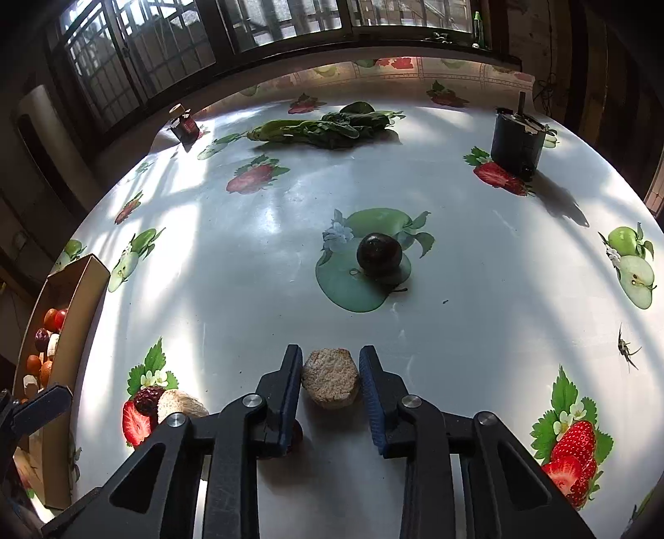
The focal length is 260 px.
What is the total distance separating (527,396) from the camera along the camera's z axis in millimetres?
94

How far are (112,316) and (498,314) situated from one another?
319 millimetres

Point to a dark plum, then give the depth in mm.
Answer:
[380, 254], 143 mm

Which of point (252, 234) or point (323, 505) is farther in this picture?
point (252, 234)

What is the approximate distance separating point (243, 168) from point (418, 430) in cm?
31.1

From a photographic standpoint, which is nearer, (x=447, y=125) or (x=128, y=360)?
(x=128, y=360)

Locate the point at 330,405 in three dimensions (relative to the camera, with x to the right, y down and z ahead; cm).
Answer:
(0.1, 5.3, 10.4)

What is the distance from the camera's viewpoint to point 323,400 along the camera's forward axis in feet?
0.338

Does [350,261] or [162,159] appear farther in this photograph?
[162,159]

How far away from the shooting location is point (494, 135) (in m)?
0.193

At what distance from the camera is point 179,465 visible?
0.047 m

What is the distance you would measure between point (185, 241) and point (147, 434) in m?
0.174

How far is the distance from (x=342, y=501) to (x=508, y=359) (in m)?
0.111

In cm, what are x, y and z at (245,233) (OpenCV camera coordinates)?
(-6.9, -4.4, 20.1)

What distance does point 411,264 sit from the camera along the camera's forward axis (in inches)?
6.10

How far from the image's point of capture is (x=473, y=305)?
0.131 m

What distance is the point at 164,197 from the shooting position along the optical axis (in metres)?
0.295

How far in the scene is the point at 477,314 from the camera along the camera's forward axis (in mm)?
127
